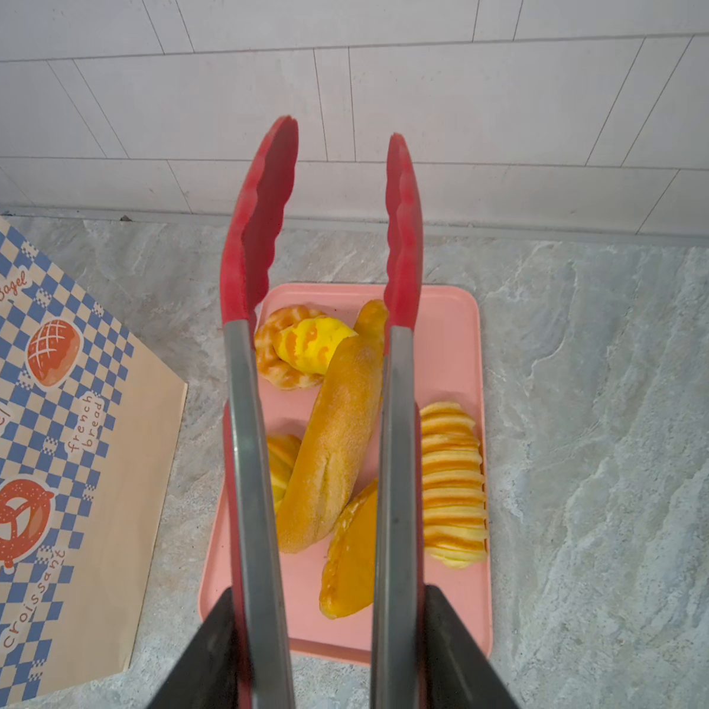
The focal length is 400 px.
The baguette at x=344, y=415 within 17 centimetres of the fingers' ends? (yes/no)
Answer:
no
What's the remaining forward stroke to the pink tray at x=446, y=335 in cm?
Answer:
37.8
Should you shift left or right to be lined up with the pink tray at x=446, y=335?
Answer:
right
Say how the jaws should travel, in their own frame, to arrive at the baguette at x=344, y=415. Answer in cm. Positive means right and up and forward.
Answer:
(1.6, -8.7, 22.8)
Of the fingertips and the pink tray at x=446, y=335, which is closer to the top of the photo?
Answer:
the pink tray at x=446, y=335
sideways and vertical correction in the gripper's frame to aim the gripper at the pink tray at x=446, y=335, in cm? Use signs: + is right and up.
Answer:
(14.3, -7.8)
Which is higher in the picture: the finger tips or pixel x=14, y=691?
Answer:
the finger tips
